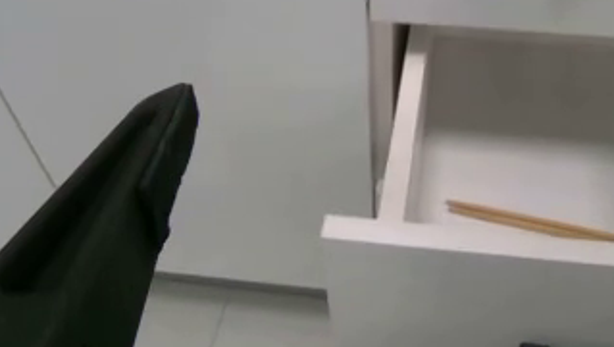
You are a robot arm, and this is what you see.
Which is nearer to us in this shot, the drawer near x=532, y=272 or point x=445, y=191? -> the drawer near x=532, y=272
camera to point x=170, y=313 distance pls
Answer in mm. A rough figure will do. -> 967 millimeters
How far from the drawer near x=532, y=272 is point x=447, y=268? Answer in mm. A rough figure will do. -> 52 millimeters
